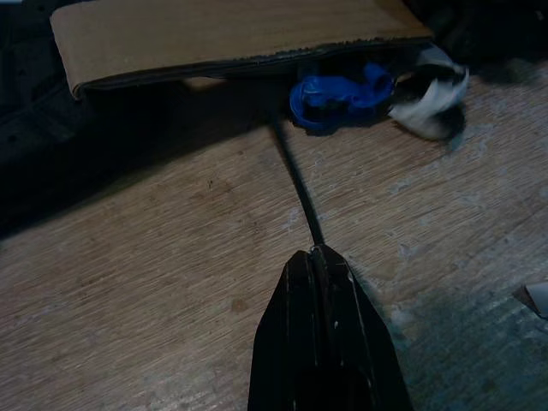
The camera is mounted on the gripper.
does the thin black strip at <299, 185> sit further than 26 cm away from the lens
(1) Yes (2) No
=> 2
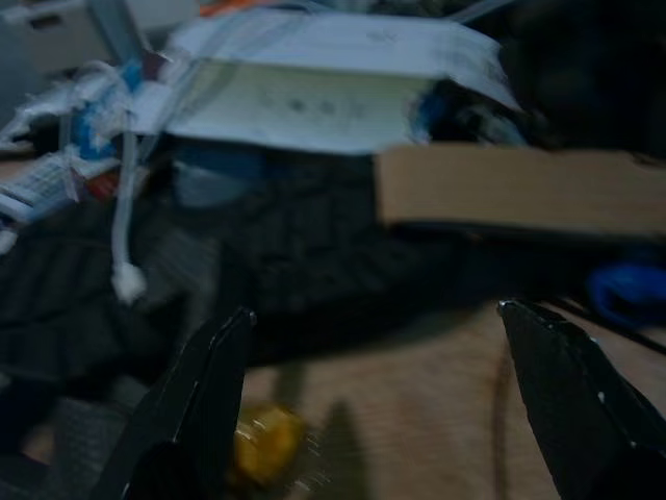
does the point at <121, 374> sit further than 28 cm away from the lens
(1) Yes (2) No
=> 2
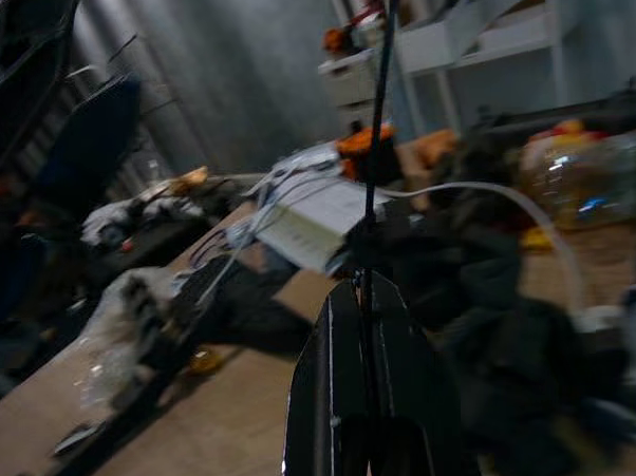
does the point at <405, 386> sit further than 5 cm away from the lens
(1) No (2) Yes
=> 2
